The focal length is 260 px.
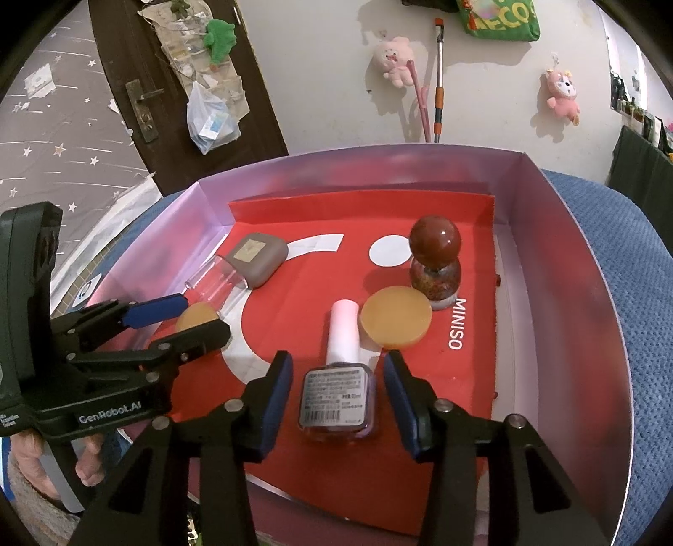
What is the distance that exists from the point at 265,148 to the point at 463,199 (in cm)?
127.1

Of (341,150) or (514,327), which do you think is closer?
(514,327)

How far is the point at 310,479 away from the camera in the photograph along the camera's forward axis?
0.327 feet

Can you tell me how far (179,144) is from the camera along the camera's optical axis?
0.697 meters

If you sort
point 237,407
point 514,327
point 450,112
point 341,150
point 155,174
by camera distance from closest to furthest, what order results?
1. point 237,407
2. point 514,327
3. point 341,150
4. point 155,174
5. point 450,112

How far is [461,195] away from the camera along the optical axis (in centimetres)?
16.5

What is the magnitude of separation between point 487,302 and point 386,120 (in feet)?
3.999

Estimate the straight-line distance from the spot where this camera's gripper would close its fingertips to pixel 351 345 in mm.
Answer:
11

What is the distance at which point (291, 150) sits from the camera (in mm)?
1321

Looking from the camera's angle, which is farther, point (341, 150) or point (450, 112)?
point (450, 112)

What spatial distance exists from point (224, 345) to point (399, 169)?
17.5 cm

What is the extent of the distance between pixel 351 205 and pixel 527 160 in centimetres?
14.5

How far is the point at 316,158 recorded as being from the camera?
0.190 meters

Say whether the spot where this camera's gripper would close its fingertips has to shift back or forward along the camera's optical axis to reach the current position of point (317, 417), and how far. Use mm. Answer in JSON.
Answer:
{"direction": "back", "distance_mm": 27}

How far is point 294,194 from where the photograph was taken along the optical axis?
0.222 meters

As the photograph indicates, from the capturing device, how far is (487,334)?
0.411 ft

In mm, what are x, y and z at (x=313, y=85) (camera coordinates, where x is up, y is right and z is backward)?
(1010, -116, -964)

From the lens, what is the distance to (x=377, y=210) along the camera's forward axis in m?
0.202

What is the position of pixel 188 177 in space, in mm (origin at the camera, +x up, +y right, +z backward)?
(426, -552, -772)

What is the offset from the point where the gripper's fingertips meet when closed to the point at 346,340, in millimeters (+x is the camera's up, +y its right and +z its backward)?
(12, 4, -2)

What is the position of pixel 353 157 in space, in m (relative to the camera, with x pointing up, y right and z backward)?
(0.104, 0.013, -0.180)

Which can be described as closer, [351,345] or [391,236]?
[351,345]

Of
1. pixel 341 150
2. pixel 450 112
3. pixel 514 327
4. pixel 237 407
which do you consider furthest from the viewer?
pixel 450 112

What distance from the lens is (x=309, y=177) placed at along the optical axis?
0.671 ft

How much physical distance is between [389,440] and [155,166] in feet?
3.162

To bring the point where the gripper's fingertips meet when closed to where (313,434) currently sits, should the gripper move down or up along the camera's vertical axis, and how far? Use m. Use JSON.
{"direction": "down", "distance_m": 0.027}

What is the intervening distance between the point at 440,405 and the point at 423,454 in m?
0.018
